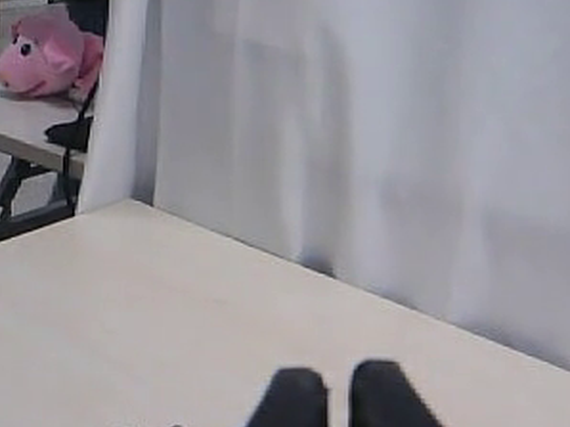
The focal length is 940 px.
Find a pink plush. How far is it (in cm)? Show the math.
Position in the image: (48, 60)
Opposite edges: (33, 96), (70, 22)
Size in pixels = √((70 - 33)² + (96 - 22)²) = 83 px
Physical size ≈ 11.2 cm
Distance = focal length · physical size / size in pixels = 940 · 11.2 / 83 = 126.8 cm
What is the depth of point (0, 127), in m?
1.219
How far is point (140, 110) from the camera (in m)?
0.998
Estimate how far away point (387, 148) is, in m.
0.845
